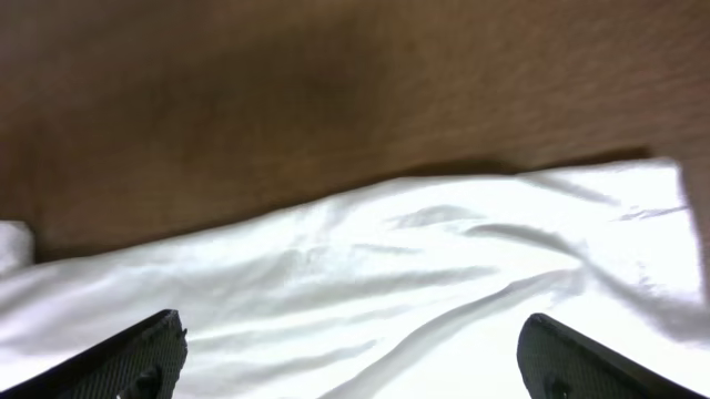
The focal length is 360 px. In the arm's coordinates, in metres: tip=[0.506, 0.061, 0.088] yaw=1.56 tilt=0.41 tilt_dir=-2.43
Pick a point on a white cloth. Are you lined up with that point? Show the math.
White cloth: at (351, 297)
Where the gripper would land: (402, 246)
Error right in the image ≈ -0.027 m
Error up in the image ≈ -0.030 m
Image right, in the arm's axes = (cos(yaw), sin(yaw)) = (cos(1.56), sin(1.56)) = (0.011, 1.000)
Image up, in the arm's axes = (-sin(yaw), cos(yaw)) = (-1.000, 0.011)
Move = error right × image right + error up × image up = -0.027 × (0.011, 1.000) + (-0.030) × (-1.000, 0.011) = (0.030, -0.027) m
New position = tip + move = (0.506, 0.061) + (0.030, -0.027) = (0.536, 0.034) m
Distance to move = √(0.030² + (-0.027)²) = 0.040 m
Lined up (within 0.02 m)? 0.040 ≥ 0.02, so no
